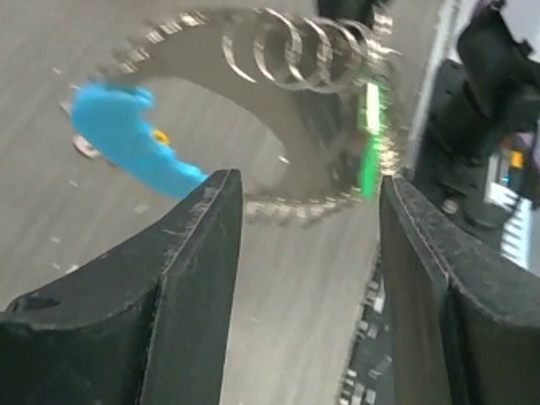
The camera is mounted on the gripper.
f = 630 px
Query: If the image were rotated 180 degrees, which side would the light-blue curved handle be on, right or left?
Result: Right
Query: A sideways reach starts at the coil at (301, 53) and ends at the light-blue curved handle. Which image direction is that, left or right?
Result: Left
